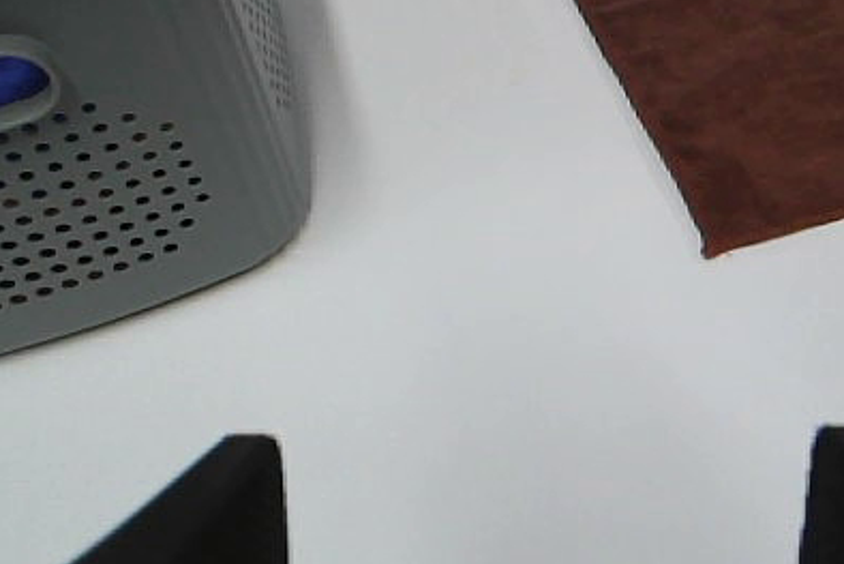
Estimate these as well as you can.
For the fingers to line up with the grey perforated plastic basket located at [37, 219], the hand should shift 0.18 meters to the left.
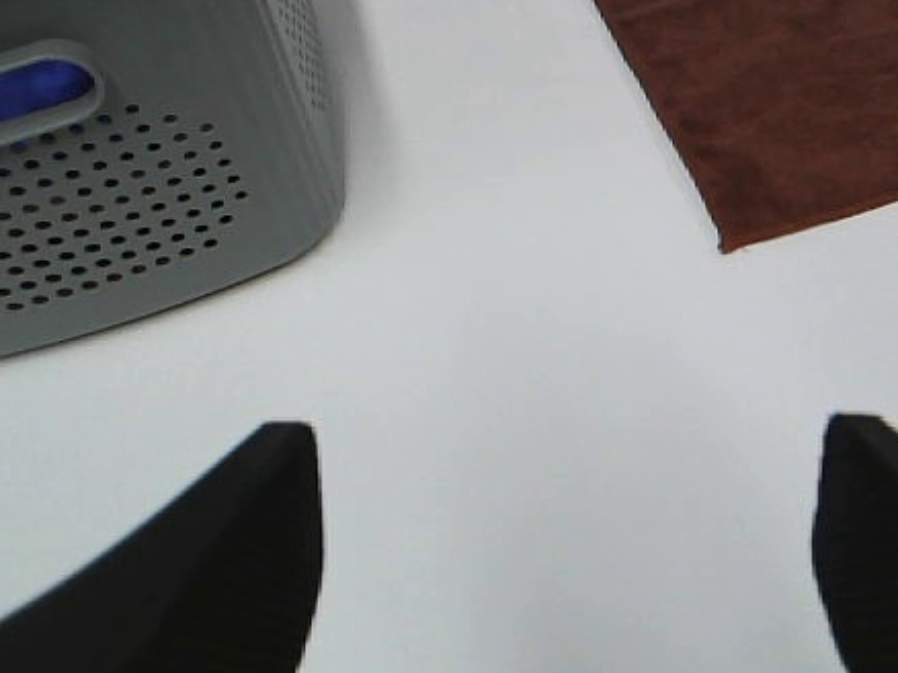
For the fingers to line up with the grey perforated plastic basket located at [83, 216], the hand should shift 0.18 meters to the left.
